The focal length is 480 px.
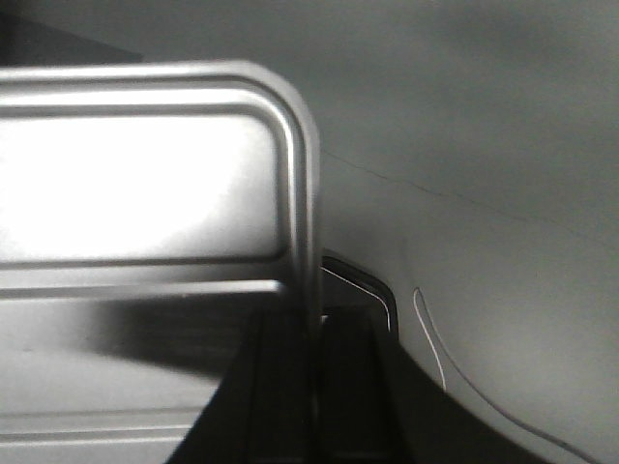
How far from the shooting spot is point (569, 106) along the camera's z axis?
0.924 meters

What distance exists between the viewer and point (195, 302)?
120 mm

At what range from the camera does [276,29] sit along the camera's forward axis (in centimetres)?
97.1

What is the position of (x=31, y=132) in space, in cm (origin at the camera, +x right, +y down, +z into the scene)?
(-6.3, -1.9, 10.9)

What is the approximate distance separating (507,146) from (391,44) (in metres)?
0.301

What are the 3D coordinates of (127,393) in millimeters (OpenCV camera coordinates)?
(-49, 48, 131)

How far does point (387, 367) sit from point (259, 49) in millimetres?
972

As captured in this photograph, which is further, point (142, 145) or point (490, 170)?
point (490, 170)

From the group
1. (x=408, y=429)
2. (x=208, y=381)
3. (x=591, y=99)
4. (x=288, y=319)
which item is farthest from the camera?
(x=591, y=99)

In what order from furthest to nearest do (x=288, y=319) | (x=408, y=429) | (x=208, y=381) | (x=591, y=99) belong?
(x=591, y=99) → (x=208, y=381) → (x=288, y=319) → (x=408, y=429)

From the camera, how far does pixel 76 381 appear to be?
0.129 m

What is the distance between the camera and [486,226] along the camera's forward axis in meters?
0.961

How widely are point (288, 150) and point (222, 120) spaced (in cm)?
1.6

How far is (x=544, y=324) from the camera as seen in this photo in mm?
990

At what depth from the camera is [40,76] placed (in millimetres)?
102

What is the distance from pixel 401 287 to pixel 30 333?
925 mm

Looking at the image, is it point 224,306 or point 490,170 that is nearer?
point 224,306

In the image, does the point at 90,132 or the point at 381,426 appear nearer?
the point at 381,426

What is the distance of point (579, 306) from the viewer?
988 millimetres

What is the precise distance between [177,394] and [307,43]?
36.16 inches

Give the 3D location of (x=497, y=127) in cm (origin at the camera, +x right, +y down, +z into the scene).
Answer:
(36.8, -17.4, 94.0)

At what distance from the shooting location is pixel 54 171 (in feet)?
0.366

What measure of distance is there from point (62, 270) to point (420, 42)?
92.3 centimetres
